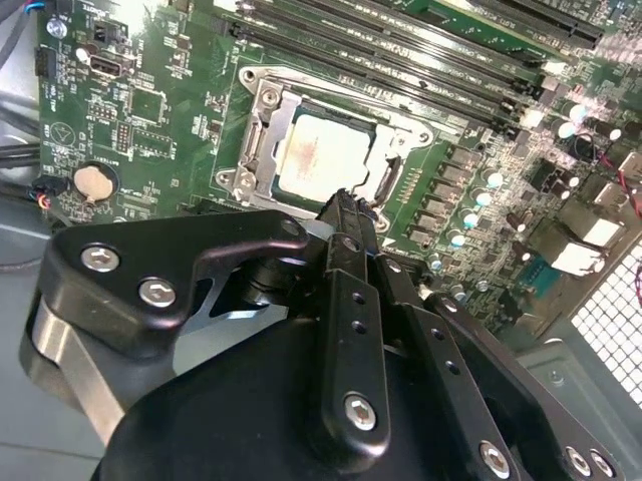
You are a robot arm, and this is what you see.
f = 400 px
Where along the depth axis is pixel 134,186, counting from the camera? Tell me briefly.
22.0 cm, roughly.
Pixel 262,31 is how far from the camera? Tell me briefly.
Roughly 17.9 cm from the viewpoint.
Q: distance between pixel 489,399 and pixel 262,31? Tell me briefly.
roughly 17.1 cm
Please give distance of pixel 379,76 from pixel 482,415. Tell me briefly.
~16.2 cm
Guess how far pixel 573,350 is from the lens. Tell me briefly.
About 22.1 cm.
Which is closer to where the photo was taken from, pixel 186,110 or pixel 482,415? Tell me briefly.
Pixel 482,415, it seems.
